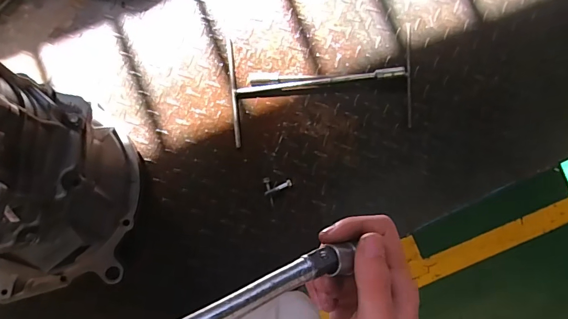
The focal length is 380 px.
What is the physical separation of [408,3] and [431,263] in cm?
100.1

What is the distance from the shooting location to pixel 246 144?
679mm

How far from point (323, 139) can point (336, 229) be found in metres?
0.45

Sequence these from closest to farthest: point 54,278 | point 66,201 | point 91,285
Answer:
point 66,201 → point 54,278 → point 91,285

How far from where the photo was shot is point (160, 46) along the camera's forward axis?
69.2cm

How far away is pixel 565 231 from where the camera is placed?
138.5cm

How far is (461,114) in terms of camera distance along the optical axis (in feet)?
2.25

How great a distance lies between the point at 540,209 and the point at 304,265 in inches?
59.02

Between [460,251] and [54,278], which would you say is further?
[460,251]

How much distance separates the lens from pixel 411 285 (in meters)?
0.24

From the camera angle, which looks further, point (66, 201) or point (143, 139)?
point (143, 139)

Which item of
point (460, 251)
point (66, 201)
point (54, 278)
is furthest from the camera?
point (460, 251)

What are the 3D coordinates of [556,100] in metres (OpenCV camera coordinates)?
(0.482, -0.105, 0.672)

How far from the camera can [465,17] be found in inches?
27.31

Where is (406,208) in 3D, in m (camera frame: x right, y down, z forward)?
(0.216, 0.087, 0.669)

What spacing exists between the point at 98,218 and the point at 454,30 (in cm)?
67.4

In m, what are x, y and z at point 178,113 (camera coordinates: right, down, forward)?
(-0.191, -0.083, 0.687)

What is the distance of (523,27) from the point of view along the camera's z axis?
702 mm

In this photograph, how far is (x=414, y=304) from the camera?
0.774 feet

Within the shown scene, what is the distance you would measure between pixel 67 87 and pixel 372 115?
0.55 metres

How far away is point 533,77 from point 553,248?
1.03 meters

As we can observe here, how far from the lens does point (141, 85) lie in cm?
68.7
